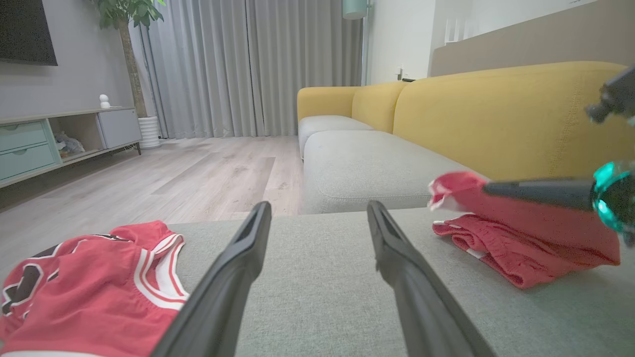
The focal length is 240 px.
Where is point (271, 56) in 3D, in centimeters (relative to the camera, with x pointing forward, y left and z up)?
(328.5, 63.0, 182.9)

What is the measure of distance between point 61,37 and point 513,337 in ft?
10.736

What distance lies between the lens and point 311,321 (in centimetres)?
22.5

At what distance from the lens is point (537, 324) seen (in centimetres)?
21.2

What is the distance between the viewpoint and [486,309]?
0.752 feet

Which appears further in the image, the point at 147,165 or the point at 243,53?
the point at 243,53

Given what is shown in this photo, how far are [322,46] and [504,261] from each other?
3.675m

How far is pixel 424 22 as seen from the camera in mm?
1747

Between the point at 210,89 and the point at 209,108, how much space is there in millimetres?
252

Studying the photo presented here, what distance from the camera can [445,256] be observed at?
1.001 ft

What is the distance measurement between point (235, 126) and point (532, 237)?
3.720 m

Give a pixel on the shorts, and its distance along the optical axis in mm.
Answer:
[520, 248], 249 mm

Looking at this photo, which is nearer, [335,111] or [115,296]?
[115,296]

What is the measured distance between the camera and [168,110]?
11.055ft

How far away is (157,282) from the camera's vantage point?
10.22 inches

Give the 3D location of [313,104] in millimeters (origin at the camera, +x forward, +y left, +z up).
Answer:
(2776, 51, 980)

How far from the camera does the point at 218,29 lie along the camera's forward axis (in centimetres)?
311.0
